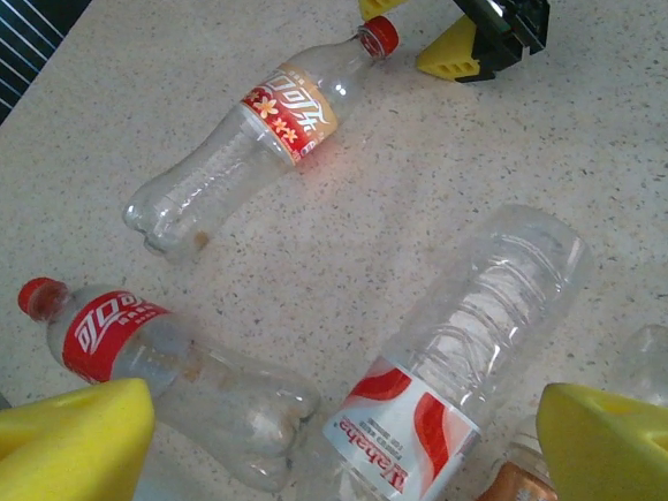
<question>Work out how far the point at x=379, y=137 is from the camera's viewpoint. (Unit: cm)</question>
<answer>approx. 34.5 cm</answer>
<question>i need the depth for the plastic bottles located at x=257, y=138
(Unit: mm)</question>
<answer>approx. 314 mm</answer>
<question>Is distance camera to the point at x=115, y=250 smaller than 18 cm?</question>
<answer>no</answer>
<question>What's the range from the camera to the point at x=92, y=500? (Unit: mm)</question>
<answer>approx. 75 mm</answer>
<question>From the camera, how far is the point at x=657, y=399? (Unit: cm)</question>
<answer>approx. 21.9 cm</answer>
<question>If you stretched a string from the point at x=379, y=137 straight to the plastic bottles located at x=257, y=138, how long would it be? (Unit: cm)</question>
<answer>approx. 9.5 cm</answer>
